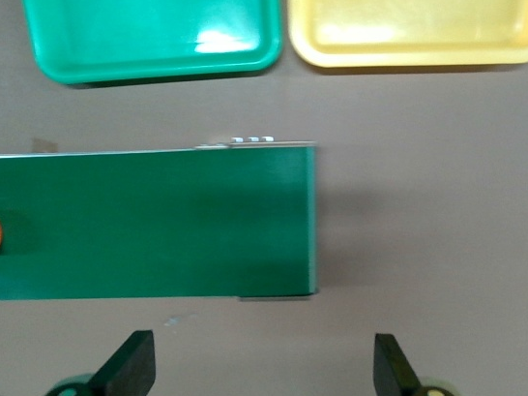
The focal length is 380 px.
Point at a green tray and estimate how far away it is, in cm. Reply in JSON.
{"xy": [102, 26], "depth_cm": 39.2}
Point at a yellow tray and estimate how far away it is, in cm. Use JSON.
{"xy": [351, 18], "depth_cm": 38.7}
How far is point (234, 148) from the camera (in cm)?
35.1
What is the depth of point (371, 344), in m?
0.470
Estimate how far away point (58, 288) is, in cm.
38.0
